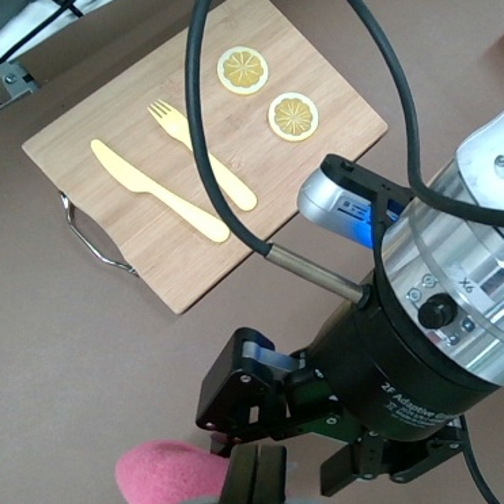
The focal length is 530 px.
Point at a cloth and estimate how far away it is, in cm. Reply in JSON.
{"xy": [158, 477], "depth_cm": 28.9}
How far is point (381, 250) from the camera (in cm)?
24.8
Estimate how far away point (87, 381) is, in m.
0.526
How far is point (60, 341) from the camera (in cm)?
52.8
